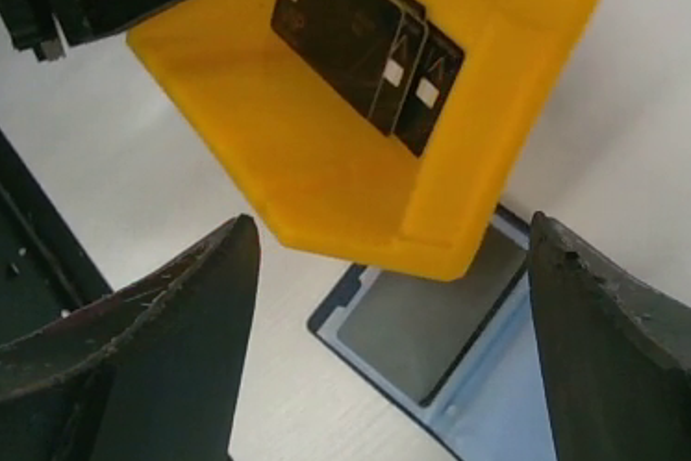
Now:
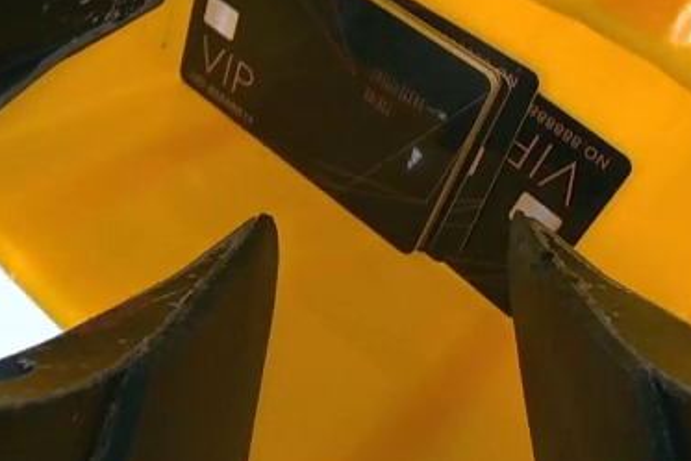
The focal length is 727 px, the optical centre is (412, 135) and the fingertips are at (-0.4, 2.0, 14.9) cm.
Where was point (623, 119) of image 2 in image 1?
[462, 29]
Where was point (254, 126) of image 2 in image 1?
[302, 51]
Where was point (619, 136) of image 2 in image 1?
[460, 38]
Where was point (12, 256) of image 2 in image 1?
[170, 82]
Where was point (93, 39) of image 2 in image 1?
out of view
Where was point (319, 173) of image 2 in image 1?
[329, 75]
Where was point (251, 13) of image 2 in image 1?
out of view
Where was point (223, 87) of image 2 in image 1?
[289, 30]
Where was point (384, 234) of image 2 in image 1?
[355, 106]
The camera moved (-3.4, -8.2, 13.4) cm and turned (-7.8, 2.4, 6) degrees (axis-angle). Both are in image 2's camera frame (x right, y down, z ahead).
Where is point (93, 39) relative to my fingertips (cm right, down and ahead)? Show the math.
Same point in image 1: out of view, so can't triangulate
Depth by eye ≈ 15.0 cm
Right of the camera = (x - centre x) × depth / focal length = (93 - 412) × 15.0 / 727 = -6.6 cm
Down from the camera = (y - centre y) × depth / focal length = (39 - 135) × 15.0 / 727 = -2.0 cm
From the fingertips = (right, down, depth) - fingertips = (-6.6, -2.0, 15.0) - (-0.4, 2.0, 14.9) = (-6.2, -4.0, 0.1) cm
Between the fingers? no
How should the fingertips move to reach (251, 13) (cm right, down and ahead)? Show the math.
Same point in image 1: out of view, so can't triangulate
Depth by eye ≈ 17.3 cm
Right of the camera = (x - centre x) × depth / focal length = (251 - 412) × 17.3 / 727 = -3.8 cm
Down from the camera = (y - centre y) × depth / focal length = (13 - 135) × 17.3 / 727 = -2.9 cm
From the fingertips = (right, down, depth) - fingertips = (-3.8, -2.9, 17.3) - (-0.4, 2.0, 14.9) = (-3.4, -4.9, 2.4) cm
Between the fingers? no
